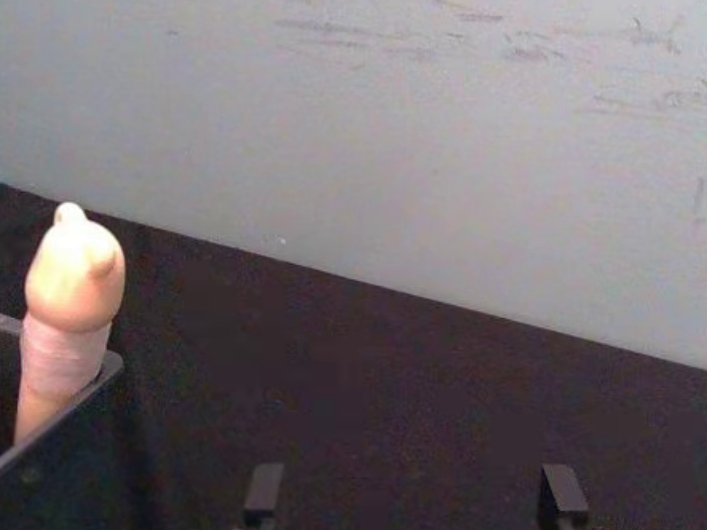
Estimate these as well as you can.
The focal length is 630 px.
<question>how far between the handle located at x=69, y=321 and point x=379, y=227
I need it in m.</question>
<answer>0.310</answer>
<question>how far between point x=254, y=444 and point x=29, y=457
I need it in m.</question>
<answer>0.179</answer>
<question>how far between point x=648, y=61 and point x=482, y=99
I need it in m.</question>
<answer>0.090</answer>
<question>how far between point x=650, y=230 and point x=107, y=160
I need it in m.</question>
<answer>0.384</answer>
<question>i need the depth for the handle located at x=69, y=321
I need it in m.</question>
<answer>0.128</answer>
